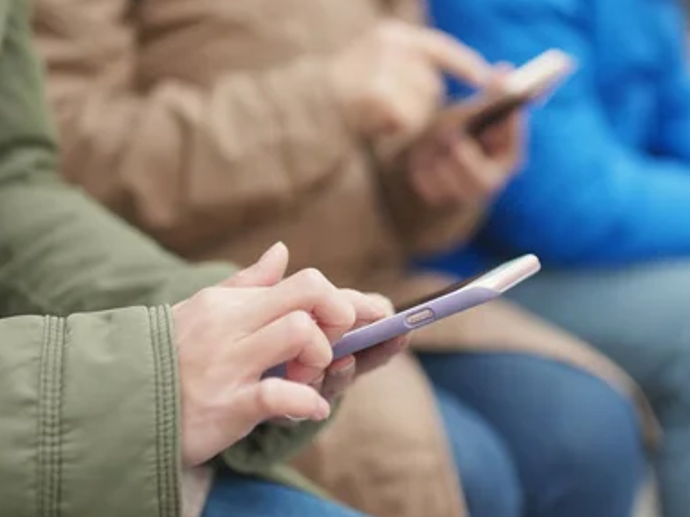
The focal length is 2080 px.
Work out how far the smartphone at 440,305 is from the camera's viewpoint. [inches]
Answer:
43.6in
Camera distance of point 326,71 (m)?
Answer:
1.570m
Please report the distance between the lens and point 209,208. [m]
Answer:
1.524m
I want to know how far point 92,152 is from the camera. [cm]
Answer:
151.6cm
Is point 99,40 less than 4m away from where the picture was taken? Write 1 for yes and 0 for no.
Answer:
1
